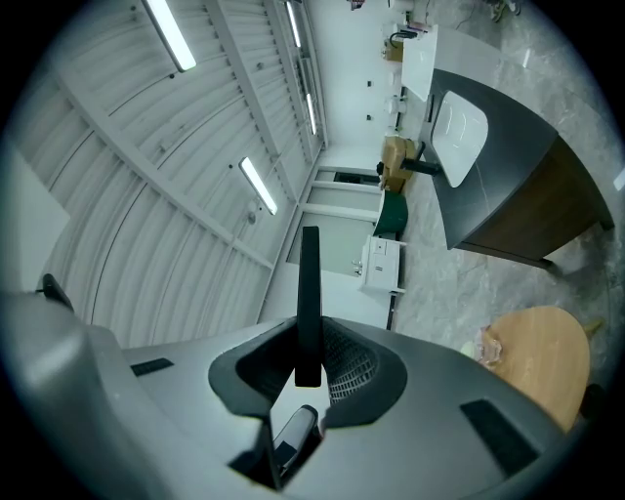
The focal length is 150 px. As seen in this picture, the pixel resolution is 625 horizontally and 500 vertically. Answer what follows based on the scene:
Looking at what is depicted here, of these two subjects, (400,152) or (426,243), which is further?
(400,152)

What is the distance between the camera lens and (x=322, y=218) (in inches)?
159.05

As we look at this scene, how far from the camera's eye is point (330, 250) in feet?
11.744

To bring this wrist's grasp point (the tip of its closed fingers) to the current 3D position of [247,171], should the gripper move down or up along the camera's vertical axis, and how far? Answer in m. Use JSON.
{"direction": "up", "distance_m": 1.114}

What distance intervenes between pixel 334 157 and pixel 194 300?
545.9 centimetres

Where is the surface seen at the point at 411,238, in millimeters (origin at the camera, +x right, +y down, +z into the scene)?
(1885, -179, 2499)

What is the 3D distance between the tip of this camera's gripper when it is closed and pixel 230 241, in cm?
223.9

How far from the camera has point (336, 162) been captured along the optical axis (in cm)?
455.0

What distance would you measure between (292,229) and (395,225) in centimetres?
253.5

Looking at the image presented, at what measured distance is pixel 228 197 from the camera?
1.995 metres

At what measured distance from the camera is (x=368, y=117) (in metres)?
3.589

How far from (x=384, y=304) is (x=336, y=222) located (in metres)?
2.348

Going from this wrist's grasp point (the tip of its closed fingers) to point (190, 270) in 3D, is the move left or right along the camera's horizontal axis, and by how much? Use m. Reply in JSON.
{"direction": "left", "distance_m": 1.586}

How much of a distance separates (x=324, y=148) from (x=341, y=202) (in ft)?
8.272

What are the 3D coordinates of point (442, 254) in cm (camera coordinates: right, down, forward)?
(156.8, 7.6, 143.3)

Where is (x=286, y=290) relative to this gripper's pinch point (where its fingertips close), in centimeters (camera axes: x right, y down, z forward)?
(-58.8, 90.8, 311.7)

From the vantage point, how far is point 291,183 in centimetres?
339.8

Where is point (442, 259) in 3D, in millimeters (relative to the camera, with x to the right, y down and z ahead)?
(1555, 134, 1420)

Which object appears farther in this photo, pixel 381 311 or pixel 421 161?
pixel 381 311

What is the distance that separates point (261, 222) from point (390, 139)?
3.436m

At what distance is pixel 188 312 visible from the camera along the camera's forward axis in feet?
5.153

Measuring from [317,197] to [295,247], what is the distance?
5.819ft

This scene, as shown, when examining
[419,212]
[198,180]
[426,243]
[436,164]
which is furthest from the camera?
[419,212]

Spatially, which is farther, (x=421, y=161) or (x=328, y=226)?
(x=328, y=226)

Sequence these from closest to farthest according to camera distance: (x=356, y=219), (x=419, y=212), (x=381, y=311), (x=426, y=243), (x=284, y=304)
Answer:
(x=426, y=243)
(x=419, y=212)
(x=381, y=311)
(x=284, y=304)
(x=356, y=219)

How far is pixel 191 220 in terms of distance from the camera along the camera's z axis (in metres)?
1.497

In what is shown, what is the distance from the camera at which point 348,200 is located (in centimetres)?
418.1
